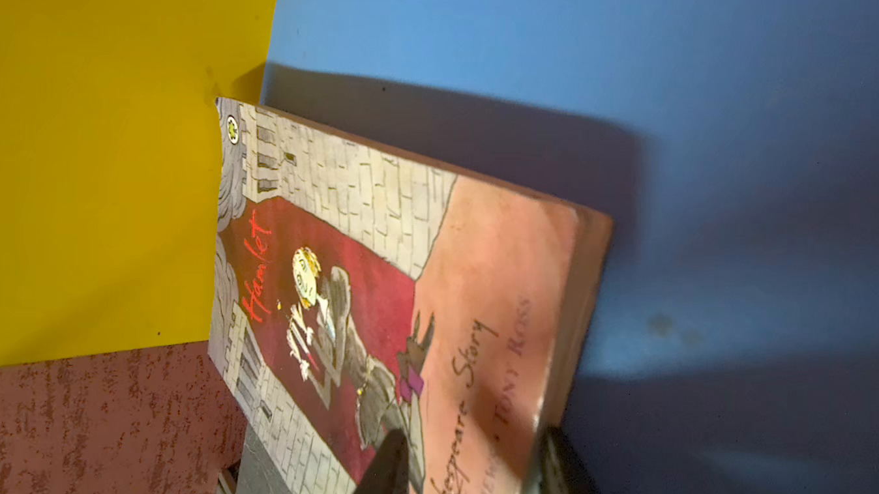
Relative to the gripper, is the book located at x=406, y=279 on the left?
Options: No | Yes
Yes
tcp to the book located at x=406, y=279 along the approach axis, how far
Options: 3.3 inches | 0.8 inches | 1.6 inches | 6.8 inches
1.6 inches
